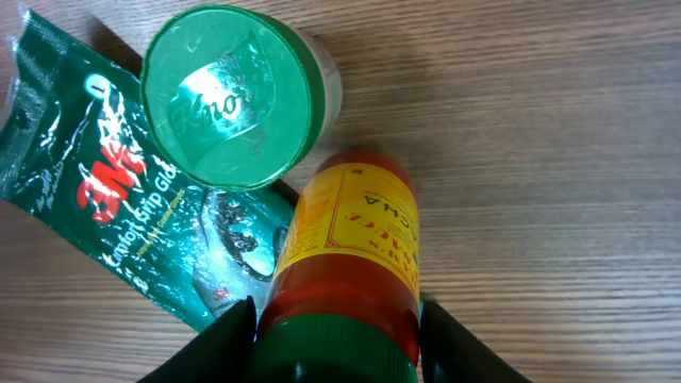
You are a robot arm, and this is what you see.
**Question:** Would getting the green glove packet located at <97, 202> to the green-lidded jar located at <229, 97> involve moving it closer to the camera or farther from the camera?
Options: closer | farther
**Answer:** closer

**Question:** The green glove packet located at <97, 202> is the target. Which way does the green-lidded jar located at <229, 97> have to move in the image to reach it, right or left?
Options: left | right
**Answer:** left

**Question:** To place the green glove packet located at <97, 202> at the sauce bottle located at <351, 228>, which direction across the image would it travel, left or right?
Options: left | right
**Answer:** right

